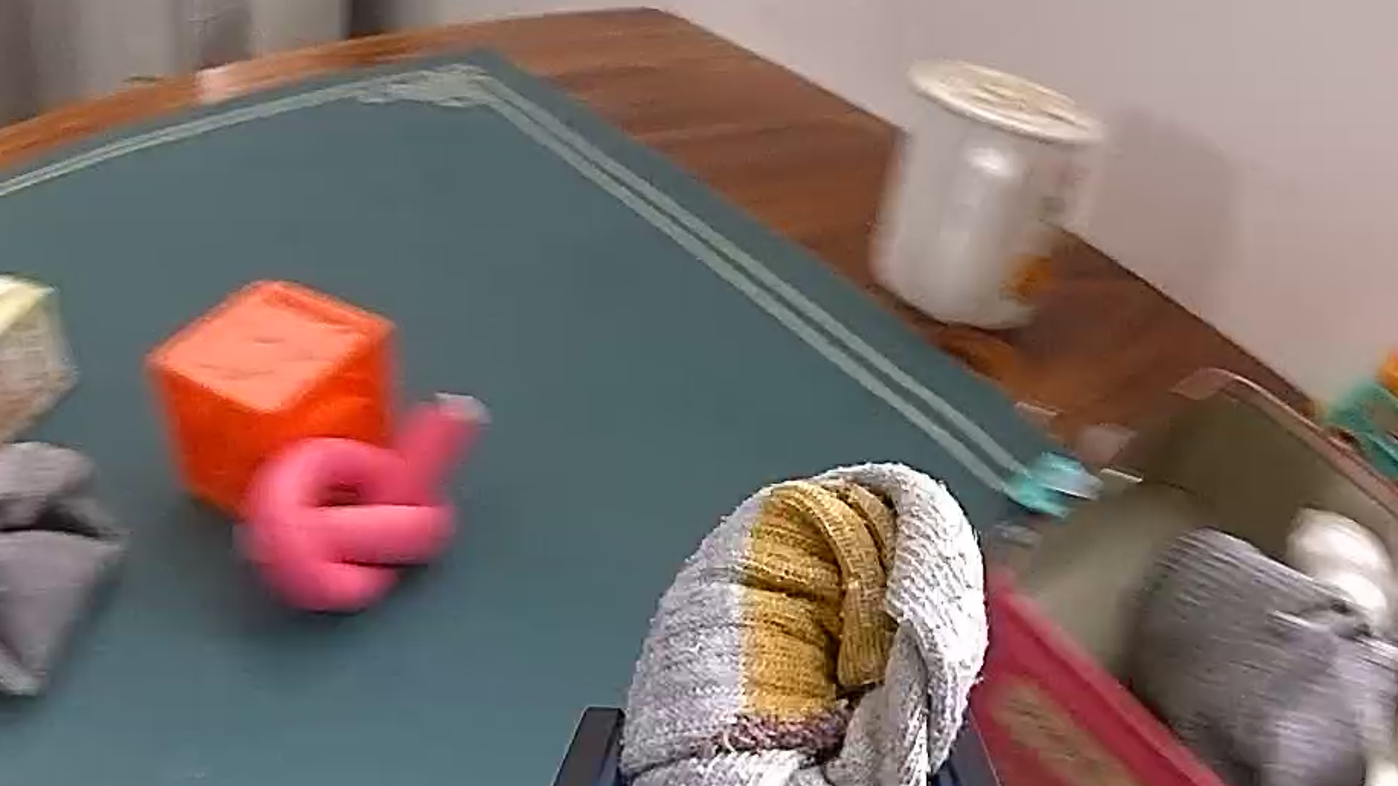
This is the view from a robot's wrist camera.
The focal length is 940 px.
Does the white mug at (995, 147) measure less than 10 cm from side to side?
yes

